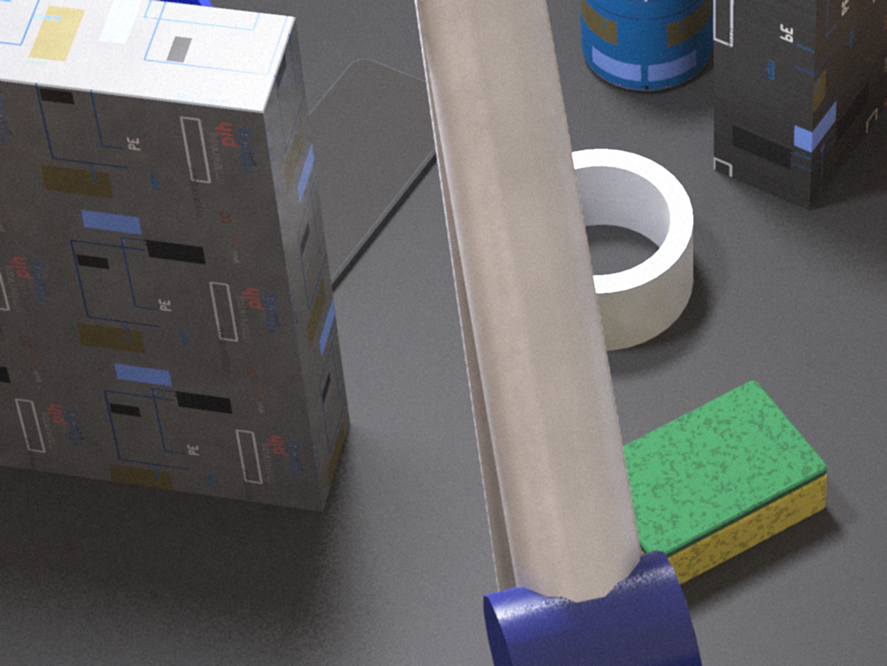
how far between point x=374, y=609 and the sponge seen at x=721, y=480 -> Around 0.18 metres.
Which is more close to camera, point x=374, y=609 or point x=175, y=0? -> Point x=374, y=609, it seems.
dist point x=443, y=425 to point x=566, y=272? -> The distance is about 0.59 metres.
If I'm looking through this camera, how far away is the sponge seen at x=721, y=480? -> I'd say 1.71 metres.
